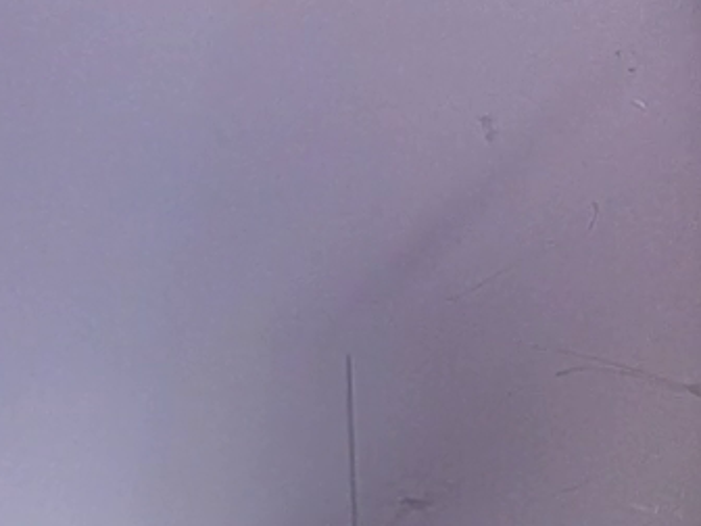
Please tell me the depth of the surface at (x=526, y=11) as seen from the camera. Report lengths in inches. Estimated at 19.3 in.
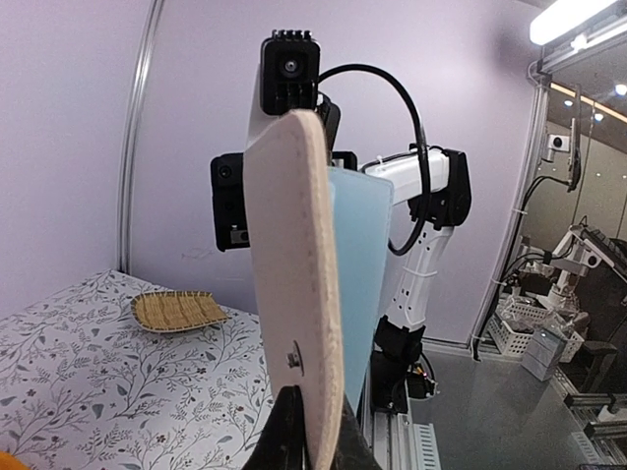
Please tell me the depth of the surface at (x=154, y=33) as seen from the camera. Report lengths in inches. Estimated at 29.8 in.
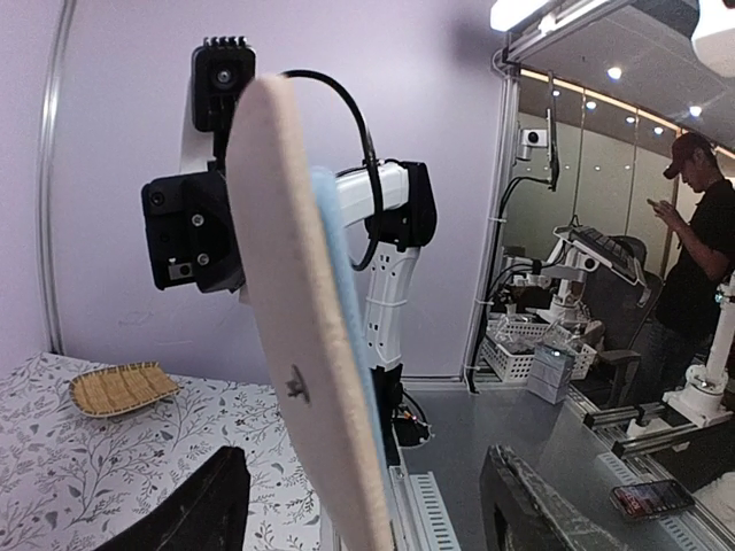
Please tell me the depth of the surface at (x=617, y=193) as seen from the camera. Report lengths in inches. Estimated at 128.4 in.
